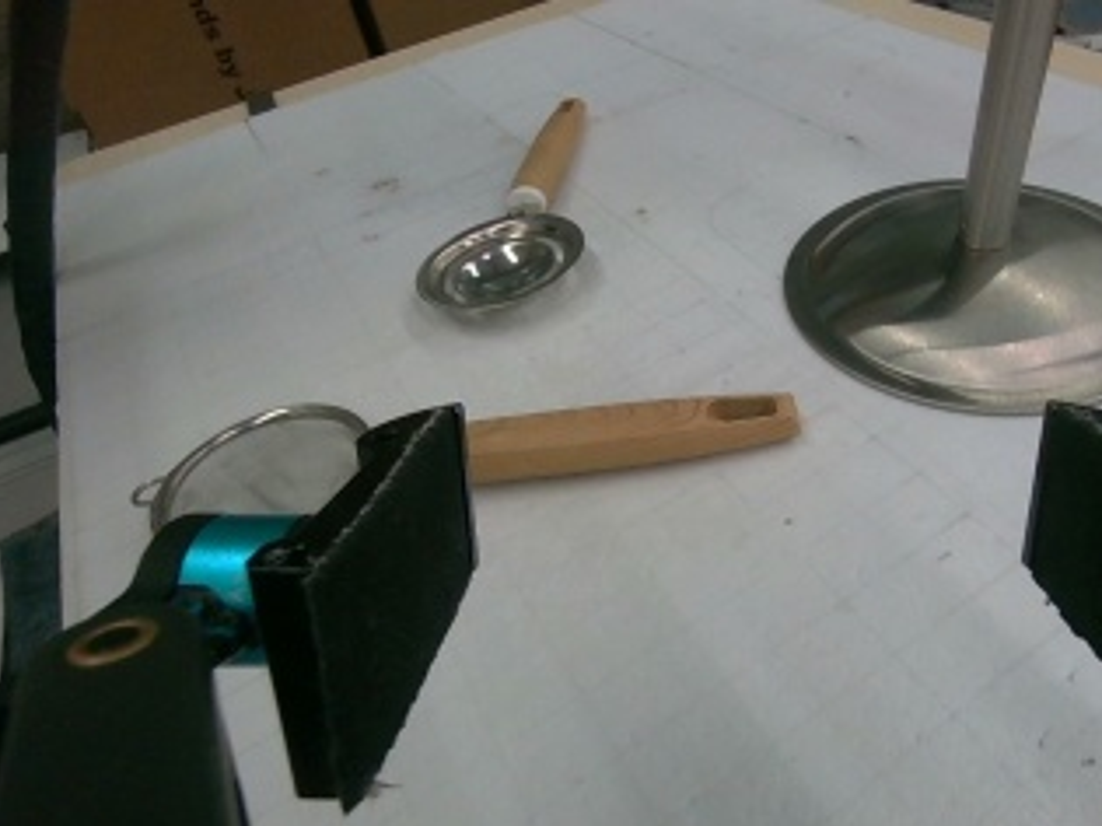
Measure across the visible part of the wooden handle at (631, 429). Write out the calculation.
Actual size ≈ 1.9 cm
Endpoints: (629, 403), (635, 462)
Size in the image = √((635 - 629)² + (462 - 403)²) = 59 px
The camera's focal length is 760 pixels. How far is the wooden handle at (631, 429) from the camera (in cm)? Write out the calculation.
Distance = focal length × actual size / size in the image = 760 × 1.9 / 59 = 24.5 cm
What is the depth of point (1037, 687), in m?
0.179
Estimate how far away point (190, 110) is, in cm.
169.4
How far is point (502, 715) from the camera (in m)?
0.193
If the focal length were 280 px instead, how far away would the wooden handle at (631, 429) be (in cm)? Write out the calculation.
Distance = focal length × actual size / size in the image = 280 × 1.9 / 59 = 9.0 cm
